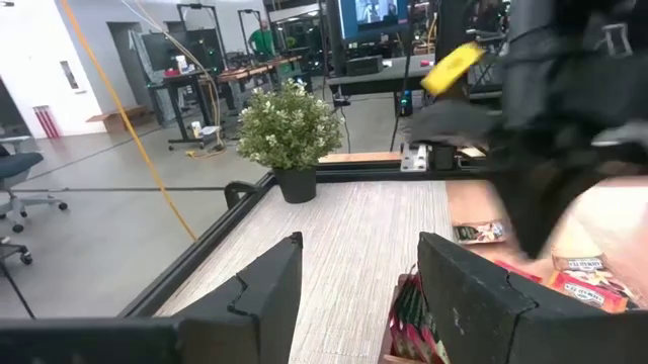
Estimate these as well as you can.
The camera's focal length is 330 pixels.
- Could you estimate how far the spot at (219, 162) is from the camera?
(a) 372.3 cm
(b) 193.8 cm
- (a) 372.3 cm
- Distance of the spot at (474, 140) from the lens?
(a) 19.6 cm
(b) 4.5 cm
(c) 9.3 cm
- (a) 19.6 cm
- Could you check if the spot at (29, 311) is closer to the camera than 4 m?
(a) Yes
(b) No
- (a) Yes
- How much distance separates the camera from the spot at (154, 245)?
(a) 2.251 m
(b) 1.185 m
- (a) 2.251 m
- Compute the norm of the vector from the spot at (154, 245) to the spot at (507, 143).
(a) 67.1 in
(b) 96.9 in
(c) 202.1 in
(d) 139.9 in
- (b) 96.9 in
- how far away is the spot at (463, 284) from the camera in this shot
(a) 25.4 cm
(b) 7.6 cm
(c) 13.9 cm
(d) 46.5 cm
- (b) 7.6 cm
